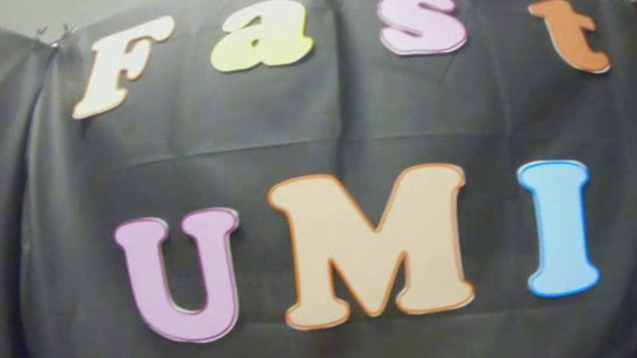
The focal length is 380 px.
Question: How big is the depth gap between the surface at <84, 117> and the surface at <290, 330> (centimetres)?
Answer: About 16.8 centimetres.

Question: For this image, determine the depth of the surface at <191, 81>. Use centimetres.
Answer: About 82.3 centimetres.

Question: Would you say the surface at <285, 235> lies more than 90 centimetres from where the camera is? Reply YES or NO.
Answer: NO.

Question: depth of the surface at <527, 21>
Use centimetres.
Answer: About 80.7 centimetres.

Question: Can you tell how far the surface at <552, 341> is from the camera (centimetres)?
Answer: About 61.1 centimetres.

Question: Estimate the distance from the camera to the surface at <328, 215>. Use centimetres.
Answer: About 69.9 centimetres.

